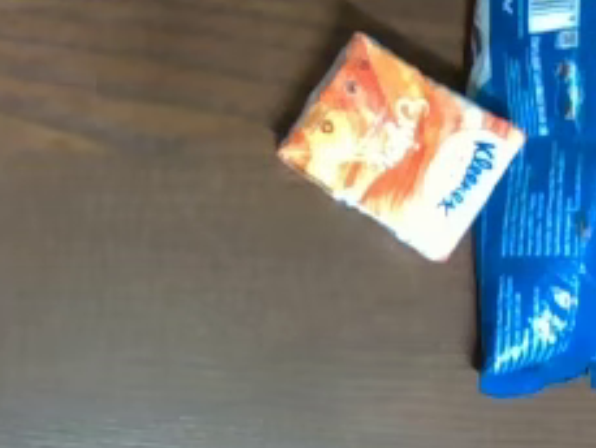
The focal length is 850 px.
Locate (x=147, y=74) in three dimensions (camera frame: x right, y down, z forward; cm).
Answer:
(-6.0, -5.8, 33.1)

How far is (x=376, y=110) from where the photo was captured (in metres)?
0.33

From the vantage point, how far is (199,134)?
1.087ft

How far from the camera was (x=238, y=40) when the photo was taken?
1.103 feet

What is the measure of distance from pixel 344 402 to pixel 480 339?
58 millimetres

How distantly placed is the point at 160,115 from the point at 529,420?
0.19m

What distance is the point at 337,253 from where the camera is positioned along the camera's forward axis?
0.34m

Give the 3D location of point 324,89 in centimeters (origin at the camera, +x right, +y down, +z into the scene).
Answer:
(0.8, -4.9, 32.4)

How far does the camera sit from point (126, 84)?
329 mm

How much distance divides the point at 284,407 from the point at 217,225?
0.08m

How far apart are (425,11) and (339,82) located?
0.162 ft

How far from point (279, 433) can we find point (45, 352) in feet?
0.32

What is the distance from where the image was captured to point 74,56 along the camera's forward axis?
1.075 ft

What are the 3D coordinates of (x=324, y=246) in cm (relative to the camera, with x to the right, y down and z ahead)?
(0.9, 0.9, 33.4)

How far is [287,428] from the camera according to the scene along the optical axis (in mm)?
327

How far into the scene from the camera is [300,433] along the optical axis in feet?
1.08

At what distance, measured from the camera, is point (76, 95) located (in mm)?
327

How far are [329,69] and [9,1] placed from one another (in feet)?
0.41
